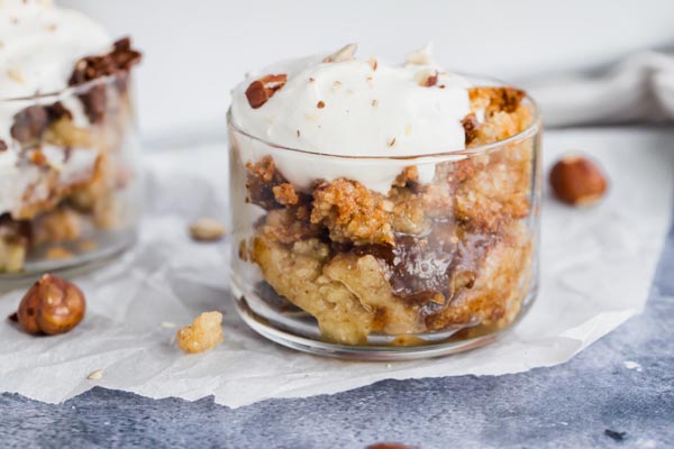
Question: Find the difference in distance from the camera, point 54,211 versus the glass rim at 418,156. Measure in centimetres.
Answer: 7.2 cm

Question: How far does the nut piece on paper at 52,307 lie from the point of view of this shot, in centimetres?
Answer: 41.5 cm

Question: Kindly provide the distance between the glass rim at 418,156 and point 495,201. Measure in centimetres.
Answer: 2.7 cm

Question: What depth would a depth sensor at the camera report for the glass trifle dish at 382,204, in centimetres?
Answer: 38.0 cm

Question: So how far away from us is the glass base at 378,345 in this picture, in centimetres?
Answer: 39.5 cm

